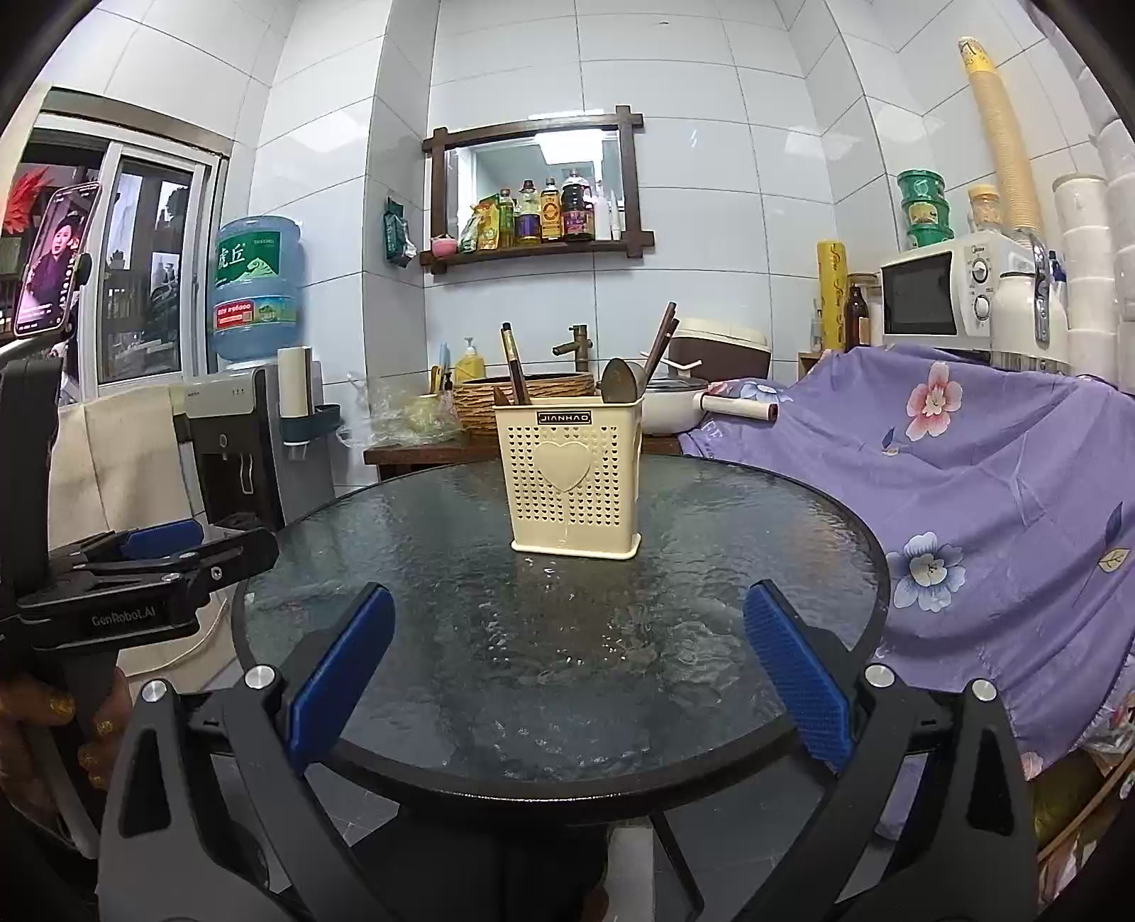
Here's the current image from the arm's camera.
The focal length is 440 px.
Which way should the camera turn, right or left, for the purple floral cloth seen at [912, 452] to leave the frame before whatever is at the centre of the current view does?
Left.
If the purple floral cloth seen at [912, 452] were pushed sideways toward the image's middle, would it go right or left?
Left.
